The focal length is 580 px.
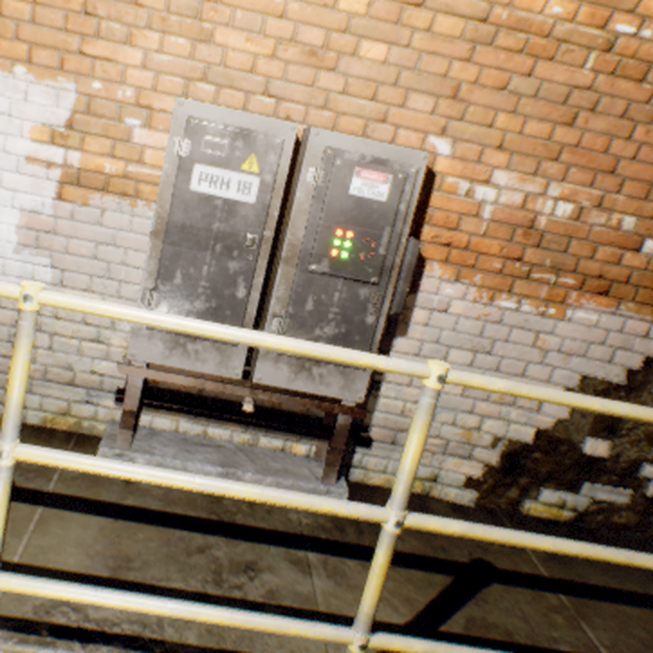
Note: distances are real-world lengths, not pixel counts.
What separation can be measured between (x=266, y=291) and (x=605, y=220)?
1.87m

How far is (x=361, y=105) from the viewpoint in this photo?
2845 mm

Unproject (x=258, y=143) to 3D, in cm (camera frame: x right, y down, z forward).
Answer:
(-32, -86, 259)

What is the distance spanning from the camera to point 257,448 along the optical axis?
3409 mm

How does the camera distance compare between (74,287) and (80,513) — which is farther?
(74,287)

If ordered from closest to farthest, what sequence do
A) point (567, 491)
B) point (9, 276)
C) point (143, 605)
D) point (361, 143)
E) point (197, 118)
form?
point (143, 605) → point (197, 118) → point (361, 143) → point (9, 276) → point (567, 491)

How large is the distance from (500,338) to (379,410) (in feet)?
2.60

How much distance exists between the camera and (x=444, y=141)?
118 inches

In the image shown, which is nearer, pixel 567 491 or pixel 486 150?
pixel 486 150

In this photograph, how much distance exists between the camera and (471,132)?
118 inches

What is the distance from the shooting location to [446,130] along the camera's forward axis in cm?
297

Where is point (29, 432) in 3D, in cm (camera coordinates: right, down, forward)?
(-165, 57, 309)

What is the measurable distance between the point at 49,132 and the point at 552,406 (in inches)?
125

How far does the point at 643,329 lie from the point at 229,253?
7.94 feet

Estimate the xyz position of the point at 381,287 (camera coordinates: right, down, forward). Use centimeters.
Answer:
(25, -21, 293)

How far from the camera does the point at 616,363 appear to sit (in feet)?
12.0

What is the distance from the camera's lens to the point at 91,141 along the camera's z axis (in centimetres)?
270

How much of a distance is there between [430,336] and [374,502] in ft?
3.22

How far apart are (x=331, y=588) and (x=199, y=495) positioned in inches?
30.8

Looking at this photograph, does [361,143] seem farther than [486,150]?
No

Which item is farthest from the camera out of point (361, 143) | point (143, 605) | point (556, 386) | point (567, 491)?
point (567, 491)

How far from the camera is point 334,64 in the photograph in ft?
8.93

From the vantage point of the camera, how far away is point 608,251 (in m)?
3.40
